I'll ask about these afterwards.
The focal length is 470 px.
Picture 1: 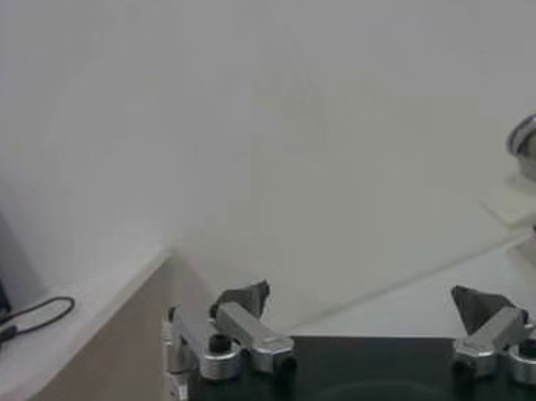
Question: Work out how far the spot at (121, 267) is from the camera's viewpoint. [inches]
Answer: 30.3

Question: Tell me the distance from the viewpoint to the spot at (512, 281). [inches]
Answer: 22.8

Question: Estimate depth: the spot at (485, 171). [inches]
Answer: 26.2

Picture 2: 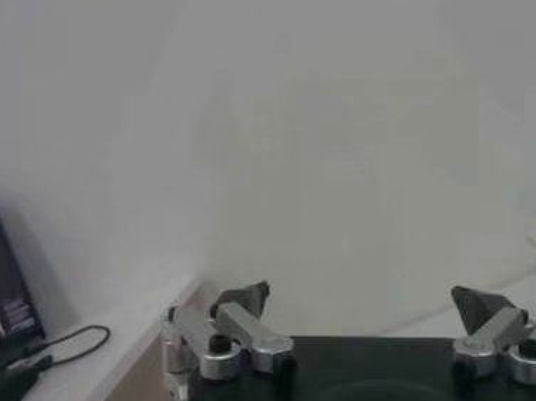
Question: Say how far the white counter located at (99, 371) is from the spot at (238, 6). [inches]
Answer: 20.0

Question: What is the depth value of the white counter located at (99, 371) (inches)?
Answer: 20.8

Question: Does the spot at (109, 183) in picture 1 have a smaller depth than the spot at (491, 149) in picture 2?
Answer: No.

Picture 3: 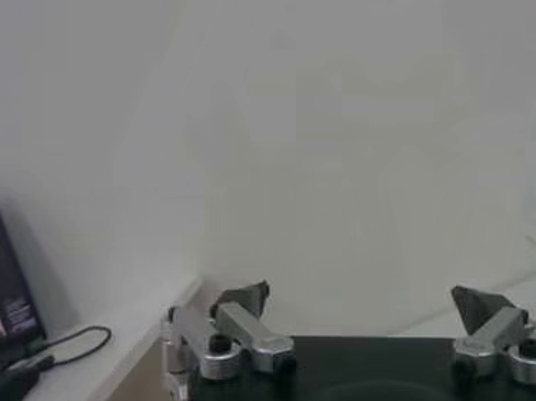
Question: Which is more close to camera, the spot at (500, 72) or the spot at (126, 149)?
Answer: spot at (500, 72)

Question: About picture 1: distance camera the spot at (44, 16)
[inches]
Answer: 29.4

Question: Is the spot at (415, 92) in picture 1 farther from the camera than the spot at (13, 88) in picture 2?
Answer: No.

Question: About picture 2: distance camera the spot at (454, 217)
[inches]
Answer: 26.5

